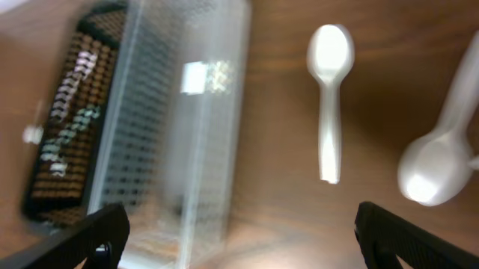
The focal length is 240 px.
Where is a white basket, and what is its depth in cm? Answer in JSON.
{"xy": [163, 171], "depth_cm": 32.7}
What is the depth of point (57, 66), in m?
0.502
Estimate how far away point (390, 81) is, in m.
0.240
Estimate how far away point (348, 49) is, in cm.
26.4
